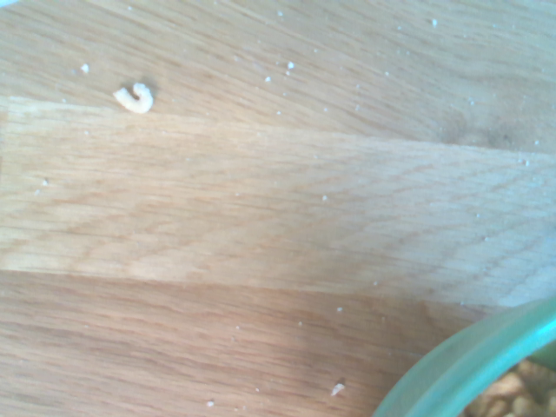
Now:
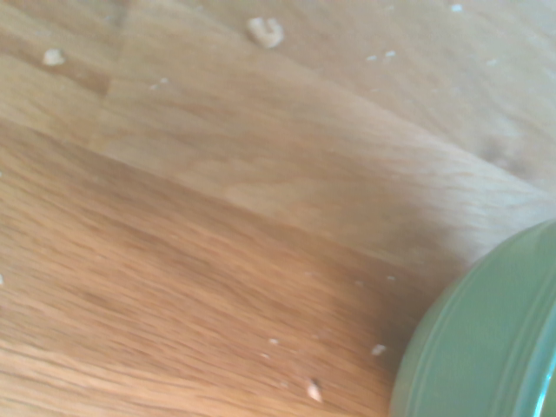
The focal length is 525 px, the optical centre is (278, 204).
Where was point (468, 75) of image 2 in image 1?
[403, 50]
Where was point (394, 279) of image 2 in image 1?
[345, 309]
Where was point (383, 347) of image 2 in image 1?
[342, 386]
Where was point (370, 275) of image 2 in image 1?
[313, 312]
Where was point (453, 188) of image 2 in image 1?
[407, 189]
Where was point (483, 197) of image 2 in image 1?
[452, 187]
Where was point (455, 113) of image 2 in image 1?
[393, 101]
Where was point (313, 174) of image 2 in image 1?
[223, 224]
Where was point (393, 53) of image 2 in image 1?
[293, 64]
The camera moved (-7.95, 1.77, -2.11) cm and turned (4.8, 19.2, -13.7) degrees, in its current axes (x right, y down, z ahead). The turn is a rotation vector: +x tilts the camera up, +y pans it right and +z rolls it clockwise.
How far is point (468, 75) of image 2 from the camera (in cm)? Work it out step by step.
In image 1: (403, 50)
Lens distortion: small
Corrected for the turn = (403, 50) rotated by (-4.8, -19.2, 13.7) degrees = (252, 112)
Parallax in x = 252 - 468 = -216 px
Pixels from centre = 252 - 278 = -26 px
Depth = (focal length · move right - pixels from centre · move ahead) / parallax = (525 · (-7.95) - (-26) · (-2.11)) / (-216) = (-4173.75 - 54.86) / (-216) = -4228.61 / (-216) = 19.6 cm
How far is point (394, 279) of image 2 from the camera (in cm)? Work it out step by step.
In image 1: (345, 309)
Lens distortion: small
Corrected for the turn = (345, 309) rotated by (-4.8, -19.2, 13.7) degrees = (134, 350)
Parallax in x = 134 - 394 = -260 px
Pixels from centre = 134 - 278 = -144 px
Depth = (focal length · move right - pixels from centre · move ahead) / parallax = (525 · (-7.95) - (-144) · (-2.11)) / (-260) = (-4173.75 - 303.84) / (-260) = -4477.59 / (-260) = 17.2 cm
